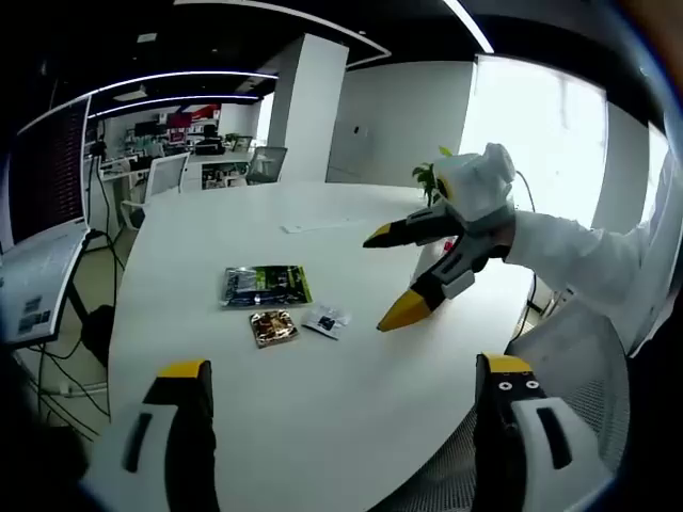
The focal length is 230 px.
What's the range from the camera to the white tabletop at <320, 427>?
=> 19.1 centimetres
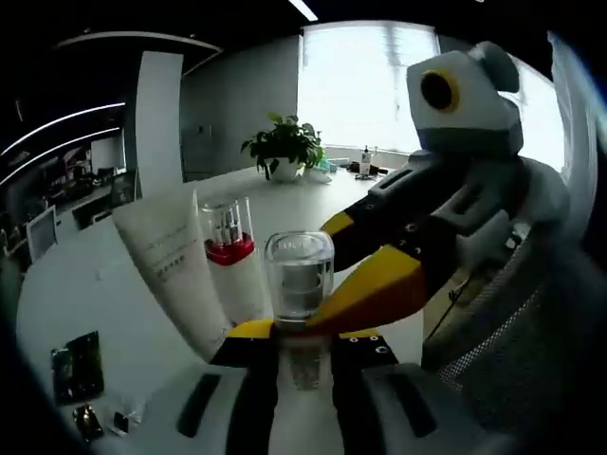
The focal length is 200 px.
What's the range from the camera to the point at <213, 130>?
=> 274.4 centimetres
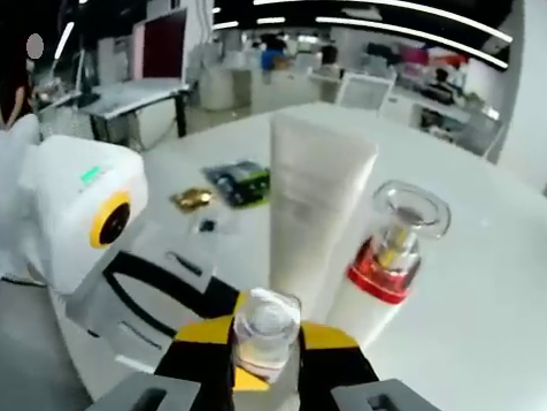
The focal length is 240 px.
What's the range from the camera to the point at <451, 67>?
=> 312.1 centimetres
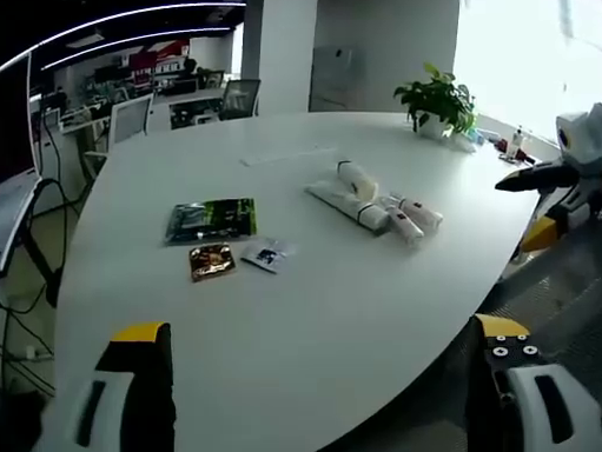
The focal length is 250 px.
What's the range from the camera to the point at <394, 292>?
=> 30.0 centimetres
